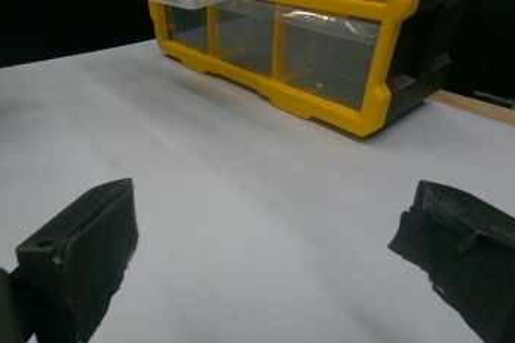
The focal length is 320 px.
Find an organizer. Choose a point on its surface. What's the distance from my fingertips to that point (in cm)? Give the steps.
Where the fingertips would meet: pixel (263, 196), depth ≈ 11.2 cm
Organizer: pixel (345, 60), depth ≈ 29.8 cm
Forward = object depth - fingertip depth = 29.8 - 11.2 = 18.6 cm
Right of the fingertips ≈ 9.0 cm
Down from the fingertips ≈ -11.5 cm
Total distance = √(forward² + right² + down²) = √(18.6² + 9.0² + (-11.5)²) = 23.6 cm
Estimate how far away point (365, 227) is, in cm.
22.5
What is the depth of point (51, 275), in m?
0.06
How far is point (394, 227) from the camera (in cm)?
22.6
